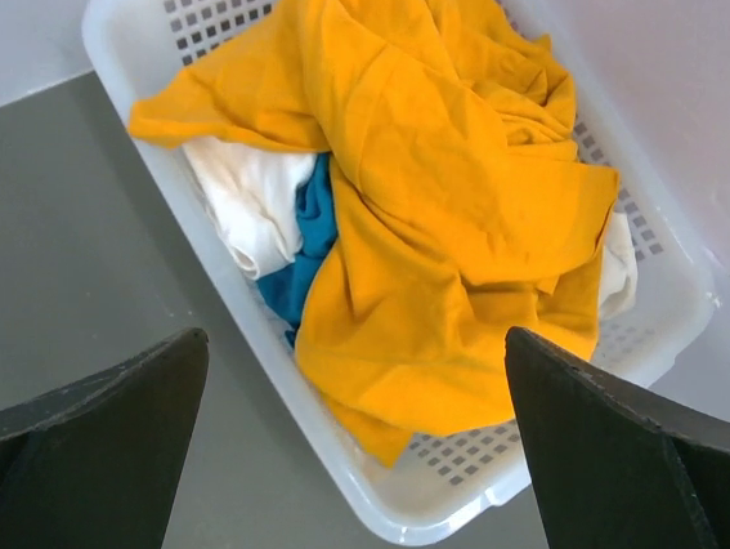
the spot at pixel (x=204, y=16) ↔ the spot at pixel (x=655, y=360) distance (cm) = 34.6
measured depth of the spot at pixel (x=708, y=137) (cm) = 27.8
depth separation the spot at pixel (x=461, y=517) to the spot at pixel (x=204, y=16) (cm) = 5.6
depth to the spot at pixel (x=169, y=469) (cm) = 12.0
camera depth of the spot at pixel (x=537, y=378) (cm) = 12.1
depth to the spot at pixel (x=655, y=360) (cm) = 29.5
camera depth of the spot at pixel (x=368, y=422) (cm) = 28.1
